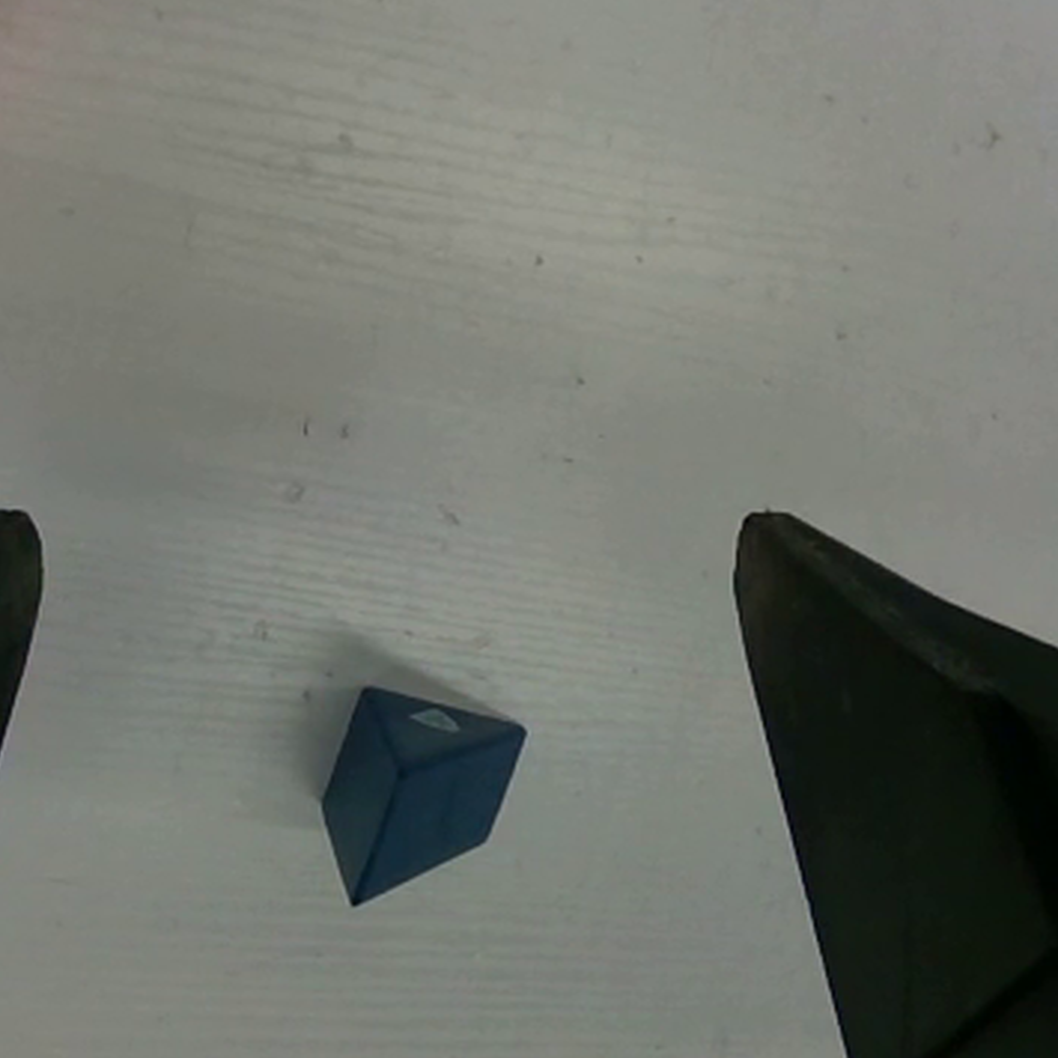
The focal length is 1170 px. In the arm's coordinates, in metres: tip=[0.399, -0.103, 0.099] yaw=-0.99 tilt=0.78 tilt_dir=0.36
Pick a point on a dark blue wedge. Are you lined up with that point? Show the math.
Dark blue wedge: at (421, 788)
Where the gripper would land if lowered straight down: (296, 481)
Gap right in the picture ≈ 0.020 m
Gap up in the picture ≈ -0.056 m
Picture right, in the arm's axes = (cos(yaw), sin(yaw)) = (cos(-0.99), sin(-0.99)) = (0.549, -0.836)
Picture up, in the arm's axes = (-sin(yaw), cos(yaw)) = (0.836, 0.549)
Move = gap right × picture right + gap up × picture up = 0.020 × (0.549, -0.836) + (-0.056) × (0.836, 0.549) = (-0.036, -0.047) m
New position = tip + move = (0.399, -0.103) + (-0.036, -0.047) = (0.363, -0.150) m
Distance to move = √((-0.036)² + (-0.047)²) = 0.059 m
Lined up (within 0.02 m)? 0.059 ≥ 0.02, so no
